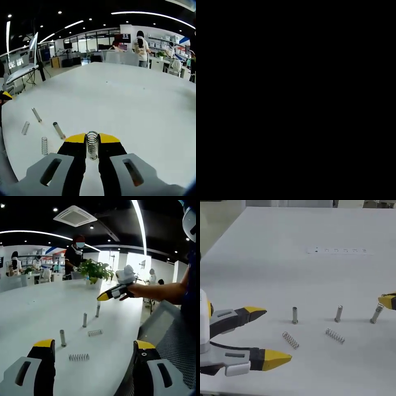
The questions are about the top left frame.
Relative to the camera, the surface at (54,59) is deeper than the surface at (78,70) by 391 cm.
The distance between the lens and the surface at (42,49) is 454 cm.
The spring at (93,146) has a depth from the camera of 11 cm.
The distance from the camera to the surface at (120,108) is 30 cm.
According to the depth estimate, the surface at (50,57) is 488 cm from the camera.
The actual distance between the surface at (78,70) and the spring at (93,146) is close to 77 cm.
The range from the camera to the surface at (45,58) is 495 cm.
